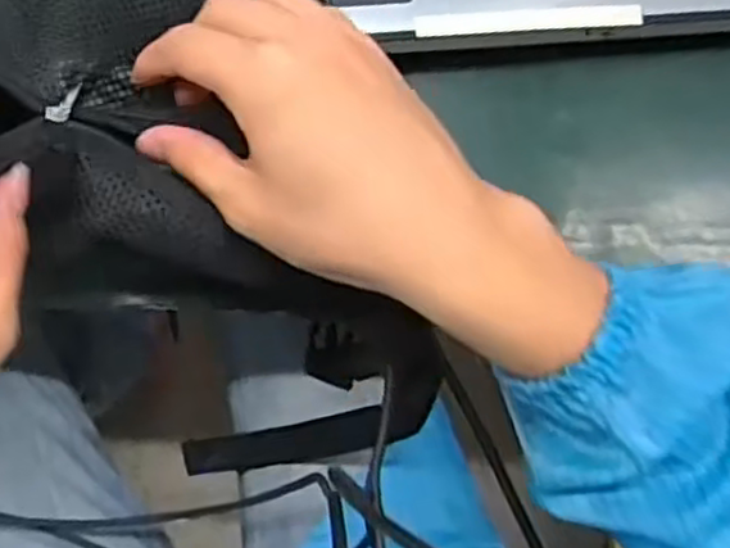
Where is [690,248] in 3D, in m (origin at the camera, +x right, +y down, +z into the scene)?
(0.159, -0.015, 0.486)

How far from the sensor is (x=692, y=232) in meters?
0.486

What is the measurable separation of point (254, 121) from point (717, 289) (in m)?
0.176

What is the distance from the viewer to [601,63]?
0.500 metres

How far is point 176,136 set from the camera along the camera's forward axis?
1.100 feet

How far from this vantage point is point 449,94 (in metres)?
0.484

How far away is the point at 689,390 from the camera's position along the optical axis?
1.052 ft

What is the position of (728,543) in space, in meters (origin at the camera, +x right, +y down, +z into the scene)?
(0.120, 0.091, 0.344)

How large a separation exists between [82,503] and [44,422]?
62 millimetres

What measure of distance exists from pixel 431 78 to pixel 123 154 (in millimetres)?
204

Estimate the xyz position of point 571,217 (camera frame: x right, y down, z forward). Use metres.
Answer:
(0.102, -0.031, 0.482)

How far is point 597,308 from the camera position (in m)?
0.329

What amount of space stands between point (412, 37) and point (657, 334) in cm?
18.1

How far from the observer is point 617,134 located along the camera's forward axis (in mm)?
496

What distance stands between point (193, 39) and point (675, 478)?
0.233m

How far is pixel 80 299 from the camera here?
411 millimetres

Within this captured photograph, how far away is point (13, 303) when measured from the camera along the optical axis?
30.4 centimetres
